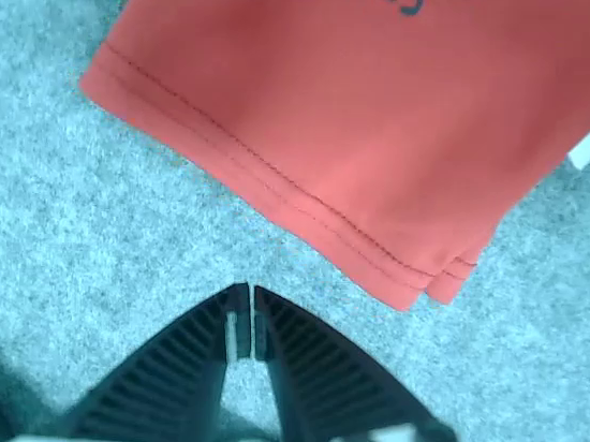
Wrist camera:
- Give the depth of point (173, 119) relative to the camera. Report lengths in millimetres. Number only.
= 141
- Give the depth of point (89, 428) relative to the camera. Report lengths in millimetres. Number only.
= 81
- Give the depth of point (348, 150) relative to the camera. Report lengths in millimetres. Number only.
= 151
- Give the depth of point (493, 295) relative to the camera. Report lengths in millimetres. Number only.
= 191
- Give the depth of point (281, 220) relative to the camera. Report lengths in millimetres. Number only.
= 157
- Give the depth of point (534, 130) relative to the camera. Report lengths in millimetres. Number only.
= 152
